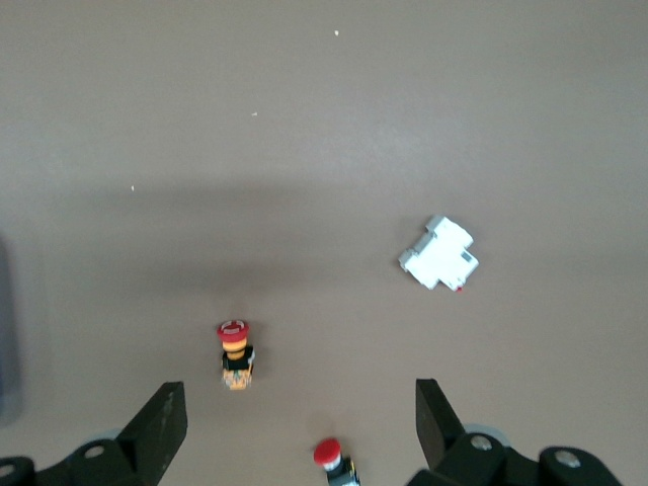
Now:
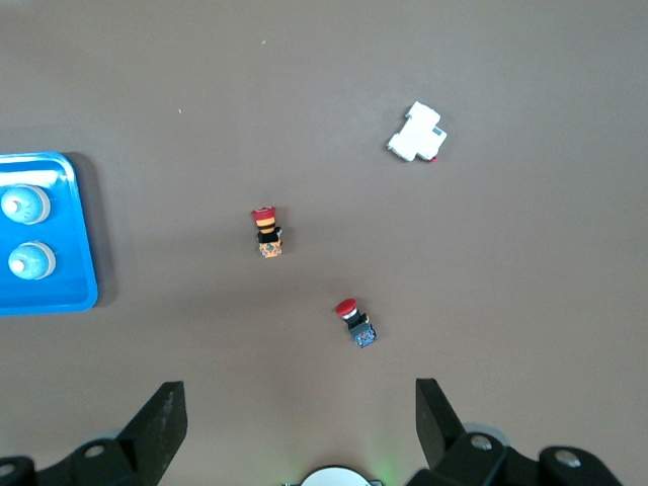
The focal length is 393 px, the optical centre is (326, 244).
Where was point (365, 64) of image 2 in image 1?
[382, 157]
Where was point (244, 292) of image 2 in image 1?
[197, 421]
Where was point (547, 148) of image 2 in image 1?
[589, 281]
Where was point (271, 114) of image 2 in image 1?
[255, 206]
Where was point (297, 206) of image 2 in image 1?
[277, 322]
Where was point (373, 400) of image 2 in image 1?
out of view
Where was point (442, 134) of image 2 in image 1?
[473, 261]
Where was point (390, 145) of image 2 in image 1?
[405, 265]
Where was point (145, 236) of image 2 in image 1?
[69, 342]
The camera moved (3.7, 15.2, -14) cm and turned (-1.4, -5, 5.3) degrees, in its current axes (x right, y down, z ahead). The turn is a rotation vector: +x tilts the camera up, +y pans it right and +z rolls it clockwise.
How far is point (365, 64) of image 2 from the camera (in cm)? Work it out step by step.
In image 1: (382, 157)
Lens distortion: small
With the camera's turn undone = (382, 157) rotated by (1.4, 5, -5.3) degrees = (409, 139)
Shift in y = 139 − 64 = 75 px
Pixels from centre = 139 − 244 = -105 px
Depth = (focal length × move down − pixels from centre × move ahead) / shift = (393 × 15.2 − (-105) × (-14)) / 75 = (5973.6 − 1470) / 75 = 4503.6 / 75 = 60.0 cm
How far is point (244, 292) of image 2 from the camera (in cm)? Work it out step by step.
In image 1: (197, 421)
Lens distortion: small
With the camera's turn undone = (197, 421) rotated by (1.4, 5, -5.3) degrees = (251, 415)
Shift in y = 415 − 292 = 123 px
Pixels from centre = 415 − 244 = 171 px
Depth = (focal length × move down − pixels from centre × move ahead) / shift = (393 × 15.2 − 171 × (-14)) / 123 = (5973.6 − (-2394)) / 123 = 8367.6 / 123 = 68.0 cm
